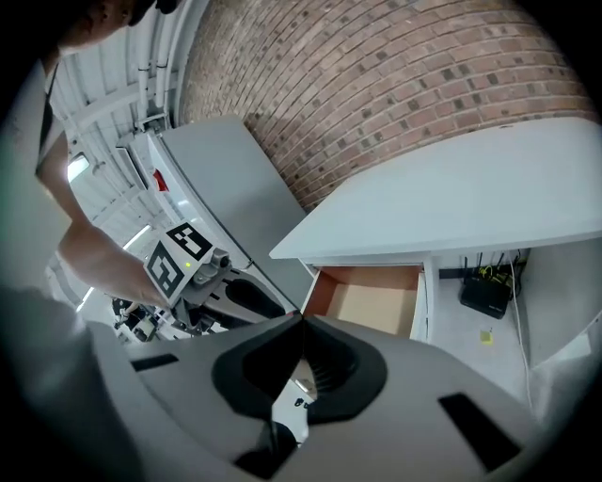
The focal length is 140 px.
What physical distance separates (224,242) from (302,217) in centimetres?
52.4

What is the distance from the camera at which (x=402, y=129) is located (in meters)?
0.39

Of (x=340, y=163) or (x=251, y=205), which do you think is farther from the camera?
(x=251, y=205)

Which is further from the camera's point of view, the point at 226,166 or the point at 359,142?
the point at 226,166

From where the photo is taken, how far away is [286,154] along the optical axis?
2.475 ft

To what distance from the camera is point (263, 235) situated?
0.76 meters

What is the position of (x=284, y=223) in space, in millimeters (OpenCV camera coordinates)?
(-101, -124, 854)

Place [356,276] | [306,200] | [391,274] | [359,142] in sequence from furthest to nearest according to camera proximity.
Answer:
[306,200] → [359,142] → [356,276] → [391,274]

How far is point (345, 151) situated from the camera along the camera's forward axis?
579mm

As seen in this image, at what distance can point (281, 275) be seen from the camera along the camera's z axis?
79.5cm

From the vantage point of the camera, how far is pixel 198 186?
55.8 centimetres

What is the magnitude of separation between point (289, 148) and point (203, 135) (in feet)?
1.60

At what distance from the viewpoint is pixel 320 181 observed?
76.8 centimetres

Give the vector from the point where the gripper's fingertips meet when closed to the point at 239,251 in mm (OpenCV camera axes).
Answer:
(-293, -16, 553)

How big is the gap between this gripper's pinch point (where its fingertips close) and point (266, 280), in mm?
666

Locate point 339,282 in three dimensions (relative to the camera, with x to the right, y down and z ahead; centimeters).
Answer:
(12.2, 12.5, 44.3)

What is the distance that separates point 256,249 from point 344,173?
0.59m

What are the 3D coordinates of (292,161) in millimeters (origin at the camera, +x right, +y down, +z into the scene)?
(-54, -488, 771)

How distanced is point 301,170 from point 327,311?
0.74 metres

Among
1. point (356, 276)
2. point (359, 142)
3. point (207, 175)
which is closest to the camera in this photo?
point (356, 276)

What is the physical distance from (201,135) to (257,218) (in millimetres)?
574

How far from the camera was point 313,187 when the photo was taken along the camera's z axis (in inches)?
32.51

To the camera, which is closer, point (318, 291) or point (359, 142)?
point (318, 291)

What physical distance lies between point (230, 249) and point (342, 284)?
20.33 inches

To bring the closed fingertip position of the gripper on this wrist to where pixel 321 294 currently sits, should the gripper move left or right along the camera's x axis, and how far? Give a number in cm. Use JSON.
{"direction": "right", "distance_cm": 6.8}

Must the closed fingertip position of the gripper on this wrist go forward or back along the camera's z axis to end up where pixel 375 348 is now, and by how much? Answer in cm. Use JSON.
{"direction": "back", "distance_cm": 5.3}

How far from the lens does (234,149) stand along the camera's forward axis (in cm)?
68.9
